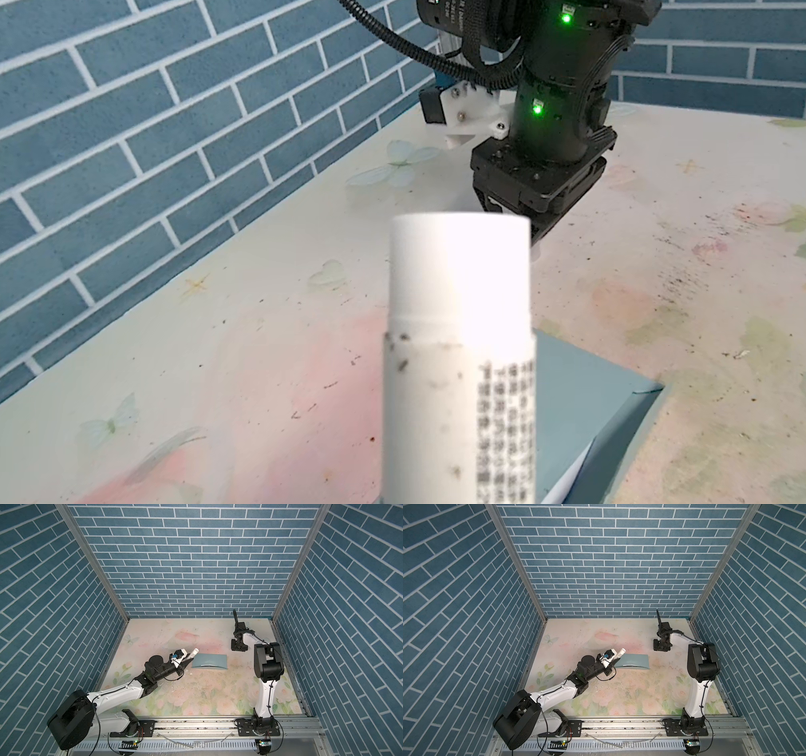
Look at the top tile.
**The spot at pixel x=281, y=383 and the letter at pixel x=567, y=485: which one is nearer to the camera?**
the letter at pixel x=567, y=485

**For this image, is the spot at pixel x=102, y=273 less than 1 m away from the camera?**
yes

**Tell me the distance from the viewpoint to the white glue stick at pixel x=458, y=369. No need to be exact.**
8 cm

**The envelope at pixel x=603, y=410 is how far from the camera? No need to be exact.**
33 cm

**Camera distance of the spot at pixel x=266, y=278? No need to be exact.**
53 cm

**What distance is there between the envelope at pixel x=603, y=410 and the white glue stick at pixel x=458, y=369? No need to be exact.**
29 cm

